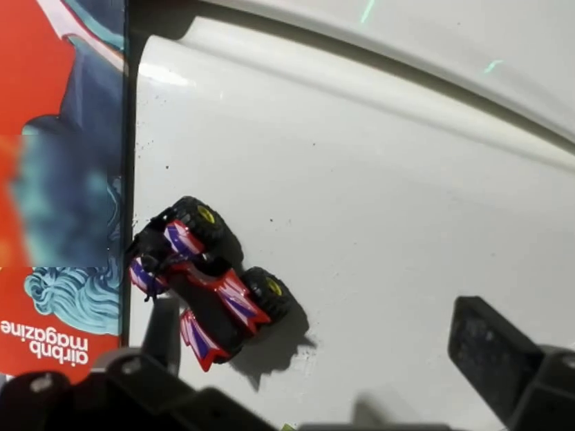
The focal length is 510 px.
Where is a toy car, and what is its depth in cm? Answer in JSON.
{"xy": [236, 302], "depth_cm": 24.1}
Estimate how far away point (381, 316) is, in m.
0.261
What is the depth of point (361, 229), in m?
0.255
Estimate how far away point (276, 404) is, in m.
0.292
